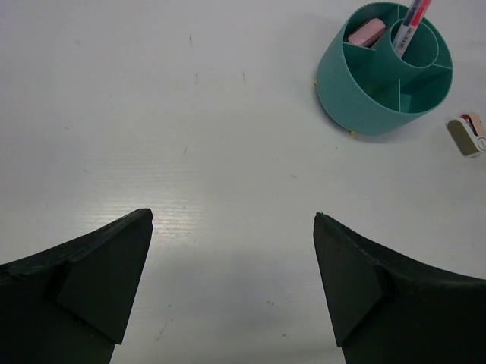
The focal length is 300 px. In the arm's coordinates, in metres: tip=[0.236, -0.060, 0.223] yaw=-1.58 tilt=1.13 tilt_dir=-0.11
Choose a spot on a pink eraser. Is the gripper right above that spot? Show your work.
Pink eraser: at (368, 33)
Spot straight below the gripper: (201, 239)
Gap right in the picture ≈ 0.193 m
Gap up in the picture ≈ 0.255 m
Picture right, in the arm's axes = (cos(yaw), sin(yaw)) = (cos(-1.58), sin(-1.58)) = (-0.009, -1.000)
Picture up, in the arm's axes = (-sin(yaw), cos(yaw)) = (1.000, -0.009)
Move = gap right × picture right + gap up × picture up = 0.193 × (-0.009, -1.000) + 0.255 × (1.000, -0.009) = (0.253, -0.195) m
Target = tip + move = (0.236, -0.060) + (0.253, -0.195) = (0.489, -0.255) m
Distance to move = √(0.253² + (-0.195)²) = 0.319 m
Lined up (within 0.02 m)? 0.319 ≥ 0.02, so no
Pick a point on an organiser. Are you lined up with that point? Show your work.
Organiser: at (382, 106)
Spot straight below the gripper: (201, 239)
Gap right in the picture ≈ 0.184 m
Gap up in the picture ≈ 0.142 m
Picture right, in the arm's axes = (cos(yaw), sin(yaw)) = (cos(-1.58), sin(-1.58)) = (-0.009, -1.000)
Picture up, in the arm's axes = (-sin(yaw), cos(yaw)) = (1.000, -0.009)
Move = gap right × picture right + gap up × picture up = 0.184 × (-0.009, -1.000) + 0.142 × (1.000, -0.009) = (0.140, -0.185) m
Target = tip + move = (0.236, -0.060) + (0.140, -0.185) = (0.376, -0.245) m
Distance to move = √(0.140² + (-0.185)²) = 0.232 m
Lined up (within 0.02 m)? 0.232 ≥ 0.02, so no
